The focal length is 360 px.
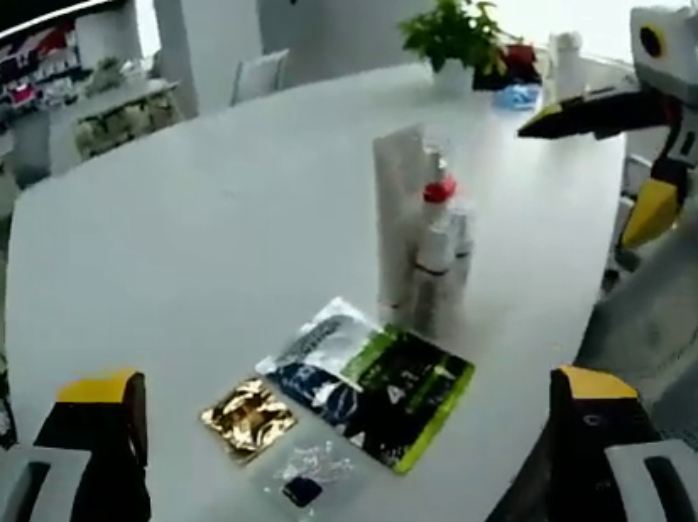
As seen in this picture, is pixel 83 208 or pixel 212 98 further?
pixel 212 98

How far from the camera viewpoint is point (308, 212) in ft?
1.68

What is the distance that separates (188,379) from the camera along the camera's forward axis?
29.3cm

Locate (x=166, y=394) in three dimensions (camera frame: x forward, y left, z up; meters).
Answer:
(0.277, 0.162, -0.125)

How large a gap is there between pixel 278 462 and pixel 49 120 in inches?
75.14

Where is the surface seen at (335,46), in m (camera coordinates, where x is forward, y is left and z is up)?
(2.631, 0.100, 1.803)

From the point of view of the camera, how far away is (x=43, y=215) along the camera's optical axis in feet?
1.86

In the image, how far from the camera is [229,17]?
83.07 inches

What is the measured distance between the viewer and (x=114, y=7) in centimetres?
331.5

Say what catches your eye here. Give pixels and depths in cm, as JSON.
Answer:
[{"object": "white table", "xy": [181, 230], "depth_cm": 48.9}, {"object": "potted plant", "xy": [452, 27], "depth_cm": 91.8}, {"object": "green-black packet", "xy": [396, 391], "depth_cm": 27.9}, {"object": "red collar", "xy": [438, 193], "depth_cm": 28.5}, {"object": "tall white tube", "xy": [403, 213], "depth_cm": 25.8}]

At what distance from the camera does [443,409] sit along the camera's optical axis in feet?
0.86

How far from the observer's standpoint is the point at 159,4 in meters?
1.94

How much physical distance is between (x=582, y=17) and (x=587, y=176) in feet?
6.26

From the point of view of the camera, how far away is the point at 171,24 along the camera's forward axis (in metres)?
1.98

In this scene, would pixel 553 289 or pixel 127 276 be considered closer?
pixel 553 289

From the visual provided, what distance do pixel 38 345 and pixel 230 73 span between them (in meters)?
2.65

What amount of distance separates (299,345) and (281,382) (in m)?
0.04

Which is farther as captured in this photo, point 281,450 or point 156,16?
point 156,16
